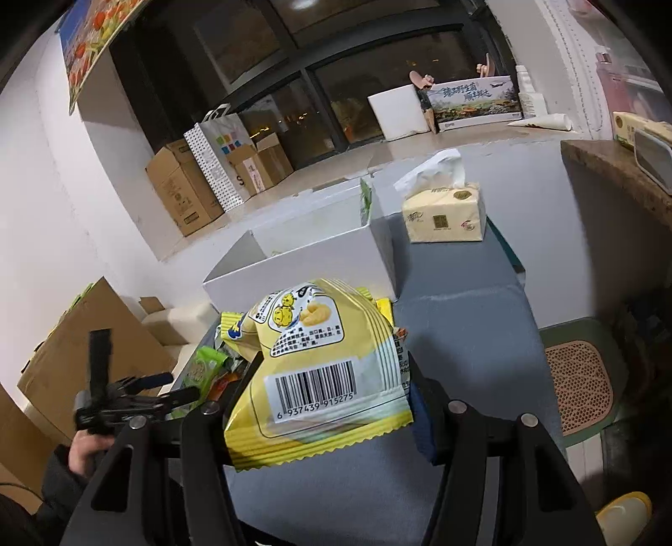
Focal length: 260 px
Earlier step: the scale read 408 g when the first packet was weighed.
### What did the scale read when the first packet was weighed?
The scale read 408 g for the first packet.

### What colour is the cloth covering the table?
The table cloth is greyish blue.

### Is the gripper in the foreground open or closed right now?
Partly open, around a bag

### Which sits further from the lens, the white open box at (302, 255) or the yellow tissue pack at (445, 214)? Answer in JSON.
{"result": "yellow tissue pack"}

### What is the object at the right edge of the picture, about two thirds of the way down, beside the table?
It looks like a green-framed chair or stool with a tan woven seat.

